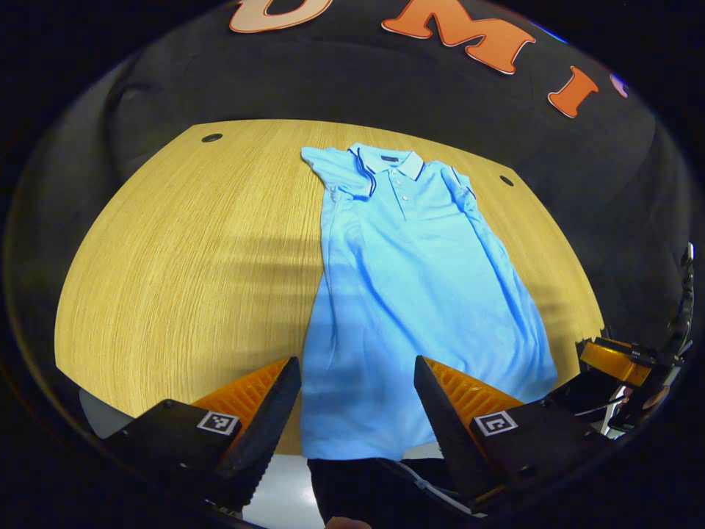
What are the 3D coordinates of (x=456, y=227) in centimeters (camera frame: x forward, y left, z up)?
(37.8, -18.1, 7.5)

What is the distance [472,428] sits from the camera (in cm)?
6.2

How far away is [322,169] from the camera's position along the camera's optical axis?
38.8cm

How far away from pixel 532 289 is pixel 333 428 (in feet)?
1.349

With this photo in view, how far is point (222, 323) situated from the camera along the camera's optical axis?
0.744 ft

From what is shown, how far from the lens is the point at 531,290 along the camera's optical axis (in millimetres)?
336

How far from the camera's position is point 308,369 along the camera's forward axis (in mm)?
216

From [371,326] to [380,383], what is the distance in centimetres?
7.3

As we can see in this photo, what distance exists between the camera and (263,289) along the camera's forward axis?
10.20 inches

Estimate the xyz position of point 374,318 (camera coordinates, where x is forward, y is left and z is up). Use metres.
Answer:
(0.260, -0.025, -0.070)

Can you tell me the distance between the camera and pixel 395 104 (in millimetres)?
479

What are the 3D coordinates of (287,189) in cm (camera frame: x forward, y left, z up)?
(35.5, 10.6, 14.0)

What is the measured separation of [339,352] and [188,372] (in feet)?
0.580

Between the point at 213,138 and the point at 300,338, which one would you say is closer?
the point at 300,338

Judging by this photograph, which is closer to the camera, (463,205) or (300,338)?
(300,338)

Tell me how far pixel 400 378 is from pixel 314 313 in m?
0.126

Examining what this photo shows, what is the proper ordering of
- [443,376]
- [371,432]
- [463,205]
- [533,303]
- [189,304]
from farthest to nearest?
1. [463,205]
2. [533,303]
3. [189,304]
4. [371,432]
5. [443,376]

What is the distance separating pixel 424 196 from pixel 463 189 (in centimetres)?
8.8

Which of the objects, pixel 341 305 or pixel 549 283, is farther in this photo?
pixel 549 283

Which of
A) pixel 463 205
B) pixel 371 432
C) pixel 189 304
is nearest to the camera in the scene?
pixel 371 432

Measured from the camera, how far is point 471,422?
0.216 feet

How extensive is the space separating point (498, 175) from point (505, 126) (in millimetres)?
186

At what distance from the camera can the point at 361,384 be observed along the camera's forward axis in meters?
0.216
